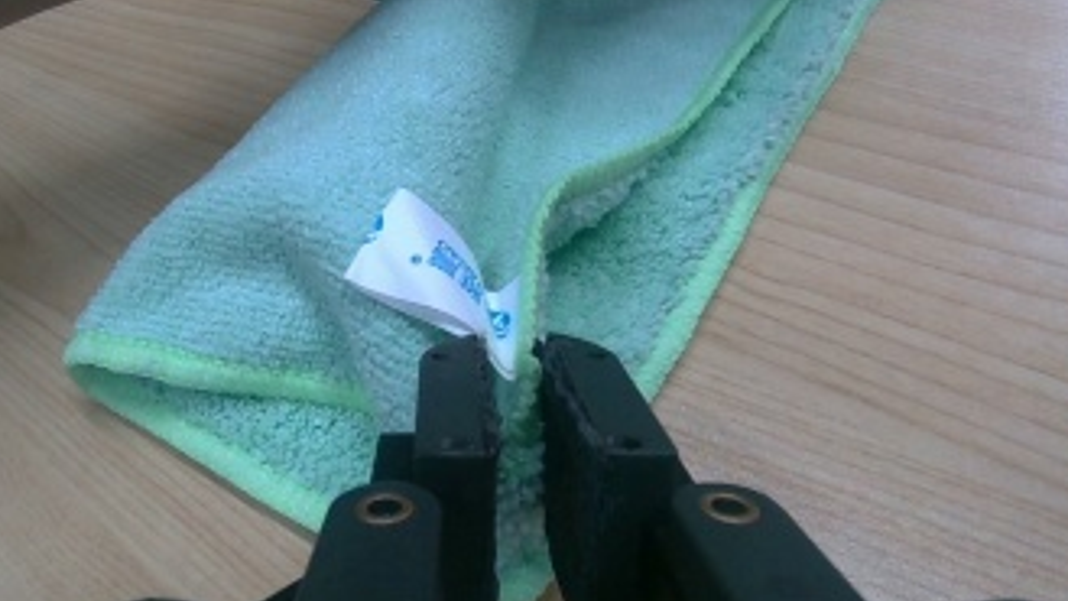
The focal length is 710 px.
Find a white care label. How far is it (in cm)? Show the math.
Location: (413, 268)
Opposite edges: (372, 233), (514, 318)
Size in the image = √((514 - 372)² + (318 - 233)²) = 165 px
Physical size ≈ 2.8 cm
Distance from the camera = focal length · physical size / size in the image = 710 · 2.8 / 165 = 12.0 cm
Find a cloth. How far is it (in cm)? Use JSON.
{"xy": [582, 99], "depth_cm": 17.8}
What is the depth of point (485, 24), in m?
0.16
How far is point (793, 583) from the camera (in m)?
0.06
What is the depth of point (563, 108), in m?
0.18
